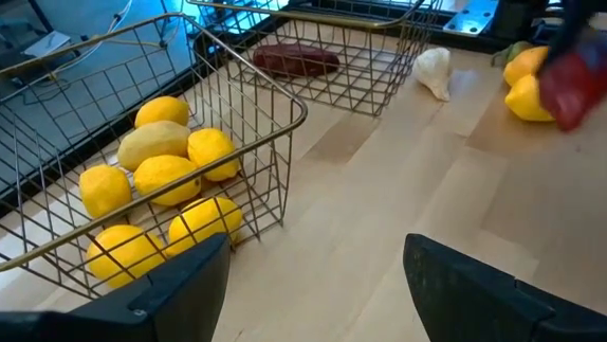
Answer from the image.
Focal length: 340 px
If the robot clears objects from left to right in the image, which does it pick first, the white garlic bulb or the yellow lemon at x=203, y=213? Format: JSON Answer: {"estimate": "the yellow lemon"}
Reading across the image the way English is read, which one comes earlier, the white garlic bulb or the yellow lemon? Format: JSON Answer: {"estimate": "the yellow lemon"}
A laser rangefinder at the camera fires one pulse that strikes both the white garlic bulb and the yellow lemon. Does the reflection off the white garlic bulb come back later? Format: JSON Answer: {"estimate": "yes"}
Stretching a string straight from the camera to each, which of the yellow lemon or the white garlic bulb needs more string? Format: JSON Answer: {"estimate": "the white garlic bulb"}
